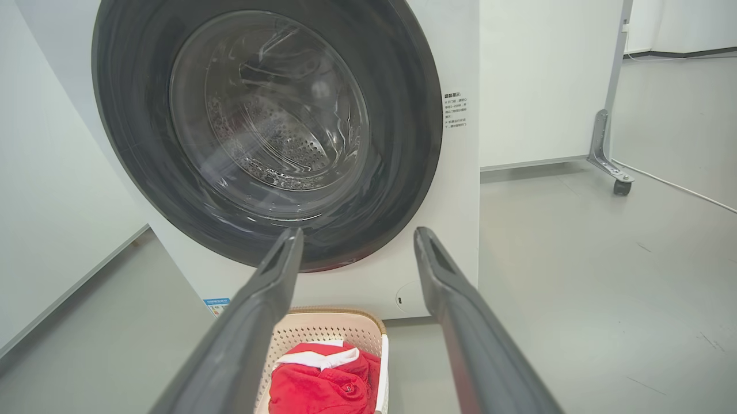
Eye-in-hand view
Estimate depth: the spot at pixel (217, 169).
The distance between the lens and the spot at pixel (217, 169) is 48.4 cm.
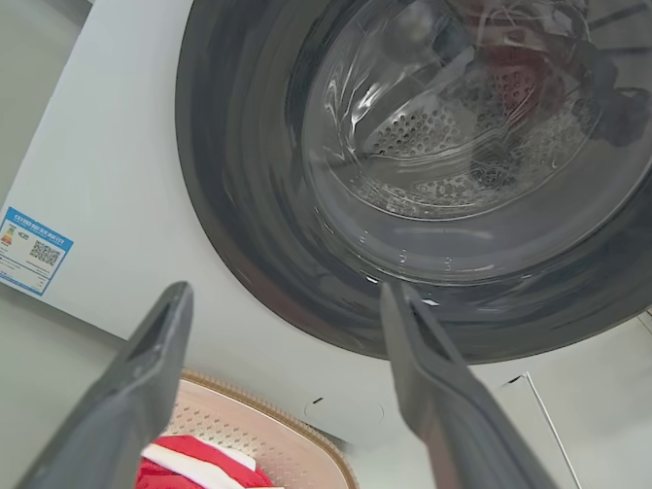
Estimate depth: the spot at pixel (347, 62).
The distance between the lens and the spot at pixel (347, 62) is 40.2 cm.
